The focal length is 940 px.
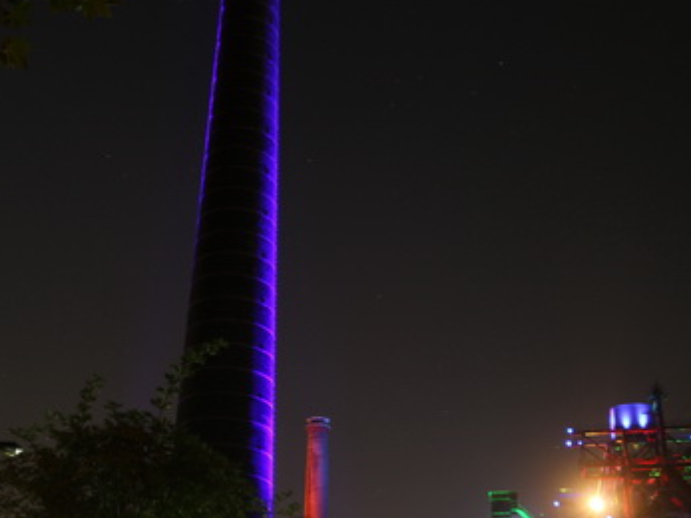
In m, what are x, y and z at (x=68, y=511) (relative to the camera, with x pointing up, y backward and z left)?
(-5.28, -19.35, 5.80)

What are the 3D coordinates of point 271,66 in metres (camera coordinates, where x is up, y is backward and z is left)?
(9.97, -49.11, 3.85)

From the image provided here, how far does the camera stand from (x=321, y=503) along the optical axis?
191ft

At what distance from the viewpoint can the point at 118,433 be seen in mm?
20201

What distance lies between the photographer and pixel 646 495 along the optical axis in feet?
181

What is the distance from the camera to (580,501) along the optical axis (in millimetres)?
60641

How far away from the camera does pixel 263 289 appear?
43691 millimetres

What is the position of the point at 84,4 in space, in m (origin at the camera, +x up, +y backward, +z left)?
(1.69, -6.29, 1.74)

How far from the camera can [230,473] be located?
70.6 feet

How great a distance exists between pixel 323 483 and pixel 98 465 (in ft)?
134

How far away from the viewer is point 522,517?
62.9 m

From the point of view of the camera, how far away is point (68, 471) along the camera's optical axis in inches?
772

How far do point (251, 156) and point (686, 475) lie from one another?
105 ft

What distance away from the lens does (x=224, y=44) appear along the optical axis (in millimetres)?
49040
